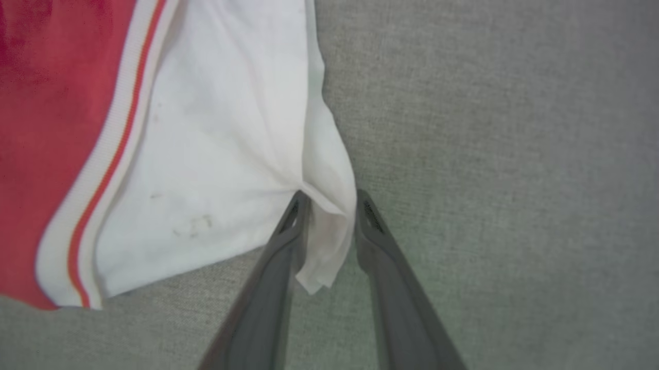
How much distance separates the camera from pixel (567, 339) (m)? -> 0.110
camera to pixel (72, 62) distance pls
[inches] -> 4.1
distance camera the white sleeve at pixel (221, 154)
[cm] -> 10.4
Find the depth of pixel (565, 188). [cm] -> 11.1
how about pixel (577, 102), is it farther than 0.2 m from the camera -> no
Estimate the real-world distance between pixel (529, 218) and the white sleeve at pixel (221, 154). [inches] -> 5.4
